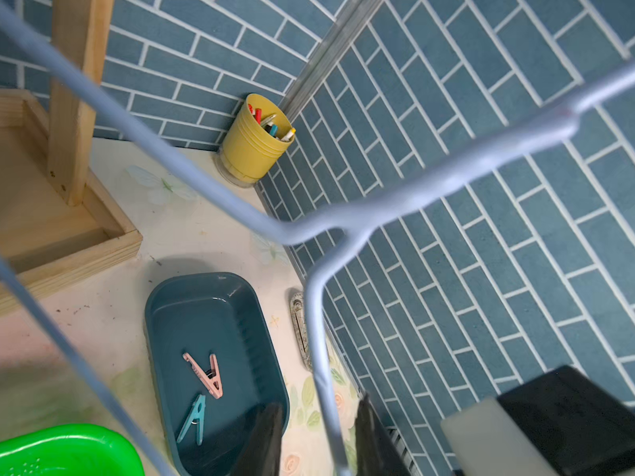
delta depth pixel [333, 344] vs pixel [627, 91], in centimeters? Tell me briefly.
30.2cm more distance.
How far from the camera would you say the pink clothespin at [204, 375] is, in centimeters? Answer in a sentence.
The camera is 37.4cm from the pink clothespin at [204, 375].
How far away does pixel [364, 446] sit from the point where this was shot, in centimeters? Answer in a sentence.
It's 7.0cm away.
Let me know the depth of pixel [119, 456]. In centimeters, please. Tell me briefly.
22.5cm.
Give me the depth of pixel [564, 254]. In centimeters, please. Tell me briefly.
Looks like 40.2cm.
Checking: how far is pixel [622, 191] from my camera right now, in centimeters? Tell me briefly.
About 36.3cm from the camera.
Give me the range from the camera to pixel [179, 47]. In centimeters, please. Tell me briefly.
Close to 42.2cm.
